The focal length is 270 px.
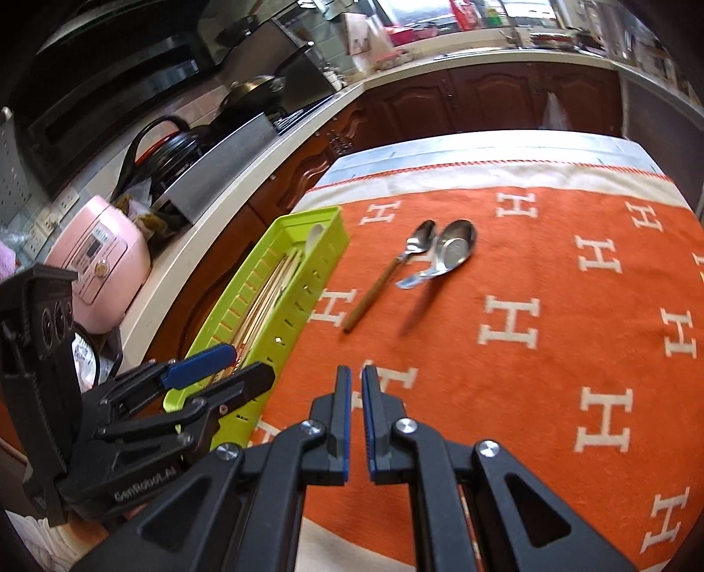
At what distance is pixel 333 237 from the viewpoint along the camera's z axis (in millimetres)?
299

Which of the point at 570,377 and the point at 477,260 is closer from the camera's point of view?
the point at 570,377

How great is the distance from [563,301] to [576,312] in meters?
0.015

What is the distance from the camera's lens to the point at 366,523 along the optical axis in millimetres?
139

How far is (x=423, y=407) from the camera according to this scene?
0.177m

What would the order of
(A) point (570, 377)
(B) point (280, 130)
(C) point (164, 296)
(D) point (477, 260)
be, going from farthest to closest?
(B) point (280, 130) → (C) point (164, 296) → (D) point (477, 260) → (A) point (570, 377)

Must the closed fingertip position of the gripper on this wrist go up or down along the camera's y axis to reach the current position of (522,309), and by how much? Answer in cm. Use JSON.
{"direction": "up", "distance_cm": 3.1}

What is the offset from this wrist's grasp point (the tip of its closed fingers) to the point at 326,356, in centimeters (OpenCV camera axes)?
(-2.6, 1.2, 11.3)

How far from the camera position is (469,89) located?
0.708 metres

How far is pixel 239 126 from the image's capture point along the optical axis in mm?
709

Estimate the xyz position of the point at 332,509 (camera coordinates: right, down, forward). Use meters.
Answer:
(-0.015, 0.150, 0.154)

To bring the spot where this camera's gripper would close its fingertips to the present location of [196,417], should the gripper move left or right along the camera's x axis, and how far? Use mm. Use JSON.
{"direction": "left", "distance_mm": 72}

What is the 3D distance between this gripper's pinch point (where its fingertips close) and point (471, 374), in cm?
9.7

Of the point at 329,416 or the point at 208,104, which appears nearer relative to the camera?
the point at 329,416

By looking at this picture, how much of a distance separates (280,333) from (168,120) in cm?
62.6

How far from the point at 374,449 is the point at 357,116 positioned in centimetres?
105.1

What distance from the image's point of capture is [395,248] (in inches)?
11.30

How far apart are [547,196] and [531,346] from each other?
0.626 feet

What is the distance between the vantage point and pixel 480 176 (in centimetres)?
29.8

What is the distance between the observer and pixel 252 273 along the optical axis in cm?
33.6

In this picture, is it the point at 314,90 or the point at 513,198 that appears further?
the point at 314,90

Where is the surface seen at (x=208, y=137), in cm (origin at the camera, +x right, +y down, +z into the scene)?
(-54.0, -62.0, 76.1)

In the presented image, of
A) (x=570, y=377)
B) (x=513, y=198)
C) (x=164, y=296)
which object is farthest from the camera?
(x=164, y=296)

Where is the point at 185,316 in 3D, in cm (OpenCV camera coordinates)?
(-28.3, 2.2, 39.2)

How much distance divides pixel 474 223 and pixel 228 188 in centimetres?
46.1

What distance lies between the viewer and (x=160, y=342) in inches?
13.67

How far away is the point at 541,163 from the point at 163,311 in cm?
59.0
